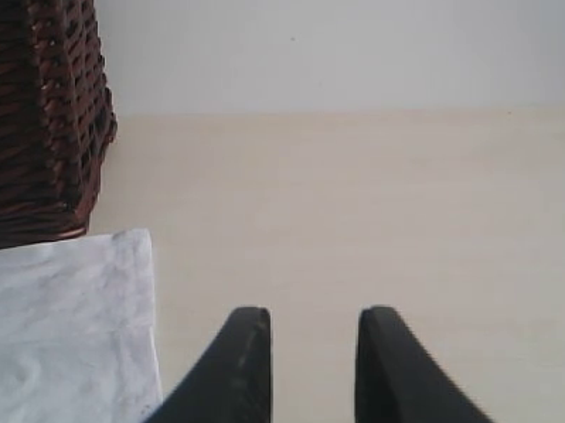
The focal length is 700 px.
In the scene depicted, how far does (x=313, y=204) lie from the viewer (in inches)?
21.73

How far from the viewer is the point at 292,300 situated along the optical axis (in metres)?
0.449

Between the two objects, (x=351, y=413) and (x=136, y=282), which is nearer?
(x=351, y=413)

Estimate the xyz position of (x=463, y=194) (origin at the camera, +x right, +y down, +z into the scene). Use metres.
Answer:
(0.149, -0.014, 0.570)

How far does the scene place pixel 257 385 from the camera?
0.316ft

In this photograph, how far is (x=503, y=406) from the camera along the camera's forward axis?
14.86 inches

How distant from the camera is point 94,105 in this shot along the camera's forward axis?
0.518m

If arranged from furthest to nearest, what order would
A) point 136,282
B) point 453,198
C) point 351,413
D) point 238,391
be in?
point 453,198 → point 136,282 → point 351,413 → point 238,391

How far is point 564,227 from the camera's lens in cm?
53.0

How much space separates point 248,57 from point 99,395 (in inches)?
15.03

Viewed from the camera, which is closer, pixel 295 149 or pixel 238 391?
pixel 238 391

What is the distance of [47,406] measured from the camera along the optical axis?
0.370 metres

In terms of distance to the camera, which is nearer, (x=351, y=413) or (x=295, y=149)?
(x=351, y=413)

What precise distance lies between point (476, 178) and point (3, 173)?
14.61 inches

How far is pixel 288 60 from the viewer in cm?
66.9

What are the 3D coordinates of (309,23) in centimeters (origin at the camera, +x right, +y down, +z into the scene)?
(2.5, -17.8, 64.8)

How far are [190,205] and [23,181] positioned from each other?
0.128 m

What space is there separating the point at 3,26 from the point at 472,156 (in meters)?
0.407

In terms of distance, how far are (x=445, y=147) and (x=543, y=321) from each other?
0.801 feet

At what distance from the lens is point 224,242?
1.650ft

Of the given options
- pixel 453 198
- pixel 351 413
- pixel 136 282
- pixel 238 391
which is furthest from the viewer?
pixel 453 198

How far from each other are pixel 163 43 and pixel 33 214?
0.795 feet

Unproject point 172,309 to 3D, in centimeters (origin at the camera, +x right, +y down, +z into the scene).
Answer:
(-6.8, 6.0, 43.9)
